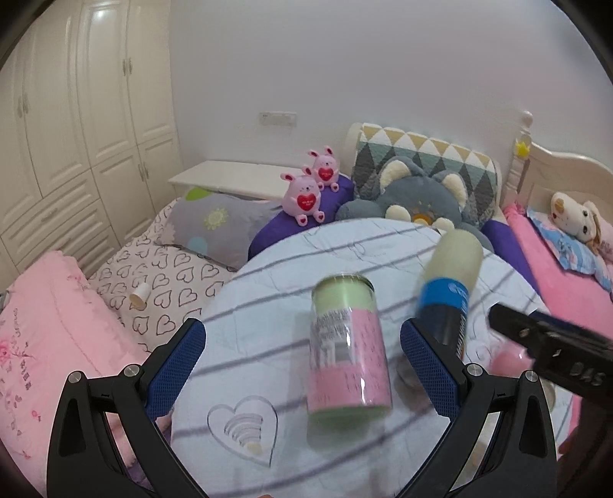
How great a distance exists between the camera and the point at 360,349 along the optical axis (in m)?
0.165

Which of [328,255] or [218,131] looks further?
[218,131]

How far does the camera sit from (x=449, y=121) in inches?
32.27

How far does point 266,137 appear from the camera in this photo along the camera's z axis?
1.301 metres

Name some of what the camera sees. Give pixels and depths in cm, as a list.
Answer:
- pink-and-green can (346, 356): 16.1 cm

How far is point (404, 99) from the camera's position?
2.832ft

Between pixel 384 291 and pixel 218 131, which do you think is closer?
pixel 384 291

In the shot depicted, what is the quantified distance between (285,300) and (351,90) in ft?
3.643

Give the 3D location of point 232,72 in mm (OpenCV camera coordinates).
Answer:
(-425, -1104, 1102)

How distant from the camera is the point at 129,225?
1415 millimetres

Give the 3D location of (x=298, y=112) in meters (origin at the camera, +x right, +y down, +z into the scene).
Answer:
(-0.017, -0.761, 1.128)

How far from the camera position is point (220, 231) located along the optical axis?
0.955 metres

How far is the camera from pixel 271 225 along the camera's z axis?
0.680 metres

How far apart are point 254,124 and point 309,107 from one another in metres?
0.382

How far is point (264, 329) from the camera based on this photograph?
0.248 m

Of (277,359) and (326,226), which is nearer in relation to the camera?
(277,359)

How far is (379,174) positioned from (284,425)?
0.912 metres

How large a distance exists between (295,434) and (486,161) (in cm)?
117.1
